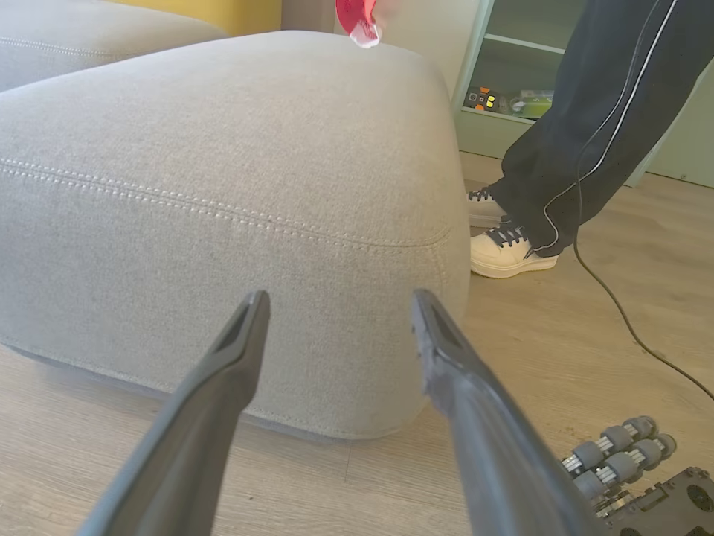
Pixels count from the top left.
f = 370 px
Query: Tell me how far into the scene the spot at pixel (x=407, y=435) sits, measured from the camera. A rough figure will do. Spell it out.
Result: Fifty-three centimetres.
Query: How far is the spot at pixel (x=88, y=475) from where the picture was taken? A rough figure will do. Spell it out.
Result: Forty-one centimetres.
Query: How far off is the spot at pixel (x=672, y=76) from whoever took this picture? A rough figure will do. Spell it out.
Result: Fifty-four centimetres.
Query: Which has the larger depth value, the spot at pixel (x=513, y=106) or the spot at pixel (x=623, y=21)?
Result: The spot at pixel (x=513, y=106).
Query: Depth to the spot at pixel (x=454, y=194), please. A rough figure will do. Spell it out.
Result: Thirty-seven centimetres.
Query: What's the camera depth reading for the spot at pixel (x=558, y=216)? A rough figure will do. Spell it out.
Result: Eighty centimetres.
